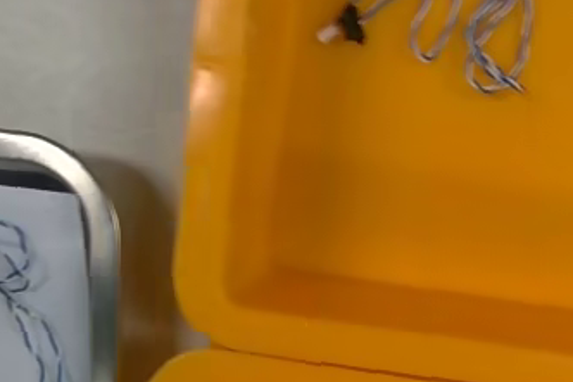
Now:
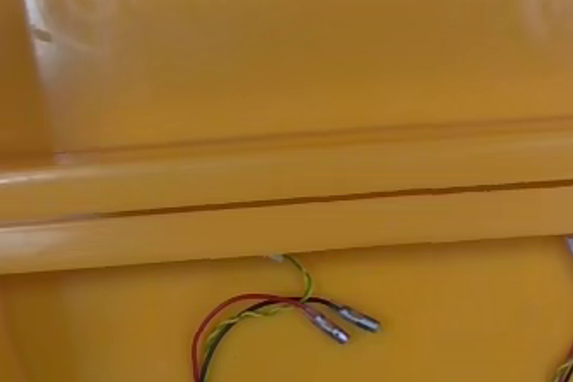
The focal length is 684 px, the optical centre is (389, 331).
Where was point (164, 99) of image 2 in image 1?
[433, 254]
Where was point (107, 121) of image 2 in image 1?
[378, 261]
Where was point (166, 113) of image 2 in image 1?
[431, 265]
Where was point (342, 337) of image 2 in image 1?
out of view
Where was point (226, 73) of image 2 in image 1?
[494, 244]
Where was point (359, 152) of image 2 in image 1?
out of view
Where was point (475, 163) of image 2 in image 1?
out of view
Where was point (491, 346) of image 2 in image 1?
out of view
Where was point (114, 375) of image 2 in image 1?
out of view
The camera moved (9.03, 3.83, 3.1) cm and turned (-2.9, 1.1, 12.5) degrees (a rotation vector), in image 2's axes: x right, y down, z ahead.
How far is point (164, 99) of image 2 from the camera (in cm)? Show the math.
Same point in image 1: (433, 254)
Lens distortion: small
With the camera's turn undone = (433, 254) rotated by (2.9, -1.1, -12.5) degrees = (399, 213)
Disparity in x = 399 − 164 = 235 px
Pixels from centre = 399 − 389 = 10 px
Depth = (focal length × move right − pixels from centre × move ahead) ÷ disparity = (684 × 9.03 − 10 × 3.1) ÷ 235 = (6176.52 − 31) ÷ 235 = 6145.52 ÷ 235 = 26.2 cm
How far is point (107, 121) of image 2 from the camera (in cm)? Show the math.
Same point in image 1: (378, 261)
Lens distortion: small
With the camera's turn undone = (378, 261) rotated by (2.9, -1.1, -12.5) degrees = (346, 232)
Disparity in x = 346 − 107 = 239 px
Pixels from centre = 346 − 389 = -43 px
Depth = (focal length × move right − pixels from centre × move ahead) ÷ disparity = (684 × 9.03 − (-43) × 3.1) ÷ 239 = (6176.52 − (-133.3)) ÷ 239 = 6309.82 ÷ 239 = 26.4 cm
